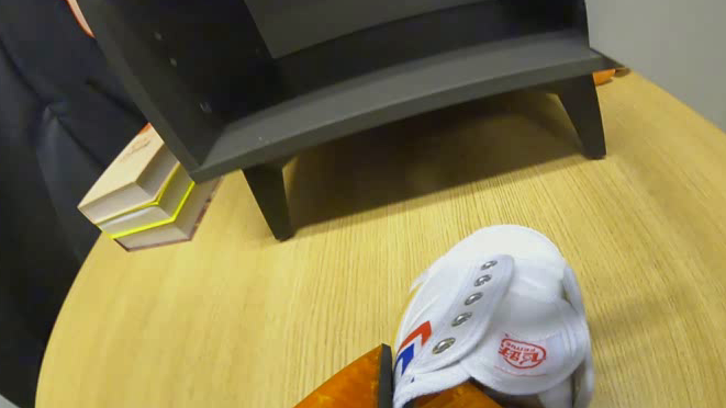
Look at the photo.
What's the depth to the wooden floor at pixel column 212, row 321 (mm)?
286
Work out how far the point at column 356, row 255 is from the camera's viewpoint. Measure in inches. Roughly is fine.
11
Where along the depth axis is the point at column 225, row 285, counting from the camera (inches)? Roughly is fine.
12
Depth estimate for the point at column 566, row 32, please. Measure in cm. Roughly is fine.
23
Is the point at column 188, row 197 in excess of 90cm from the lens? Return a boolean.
false
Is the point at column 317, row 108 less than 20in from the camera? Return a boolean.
true
